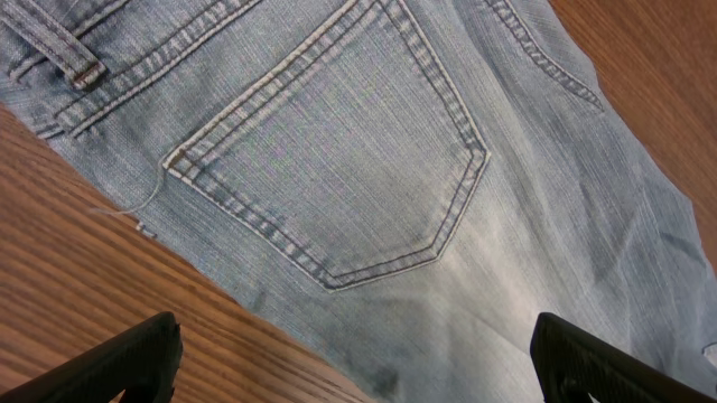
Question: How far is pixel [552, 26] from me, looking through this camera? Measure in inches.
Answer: About 8.9 inches from the camera.

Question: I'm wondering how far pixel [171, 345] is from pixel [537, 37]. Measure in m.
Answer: Approximately 0.249 meters.

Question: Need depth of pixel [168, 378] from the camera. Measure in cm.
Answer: Its depth is about 9.1 centimeters.

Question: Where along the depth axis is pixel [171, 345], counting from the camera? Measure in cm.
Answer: 9.2 centimeters, roughly.

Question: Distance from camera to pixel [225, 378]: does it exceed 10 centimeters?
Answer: yes

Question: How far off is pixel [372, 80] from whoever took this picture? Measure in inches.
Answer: Approximately 8.1 inches.

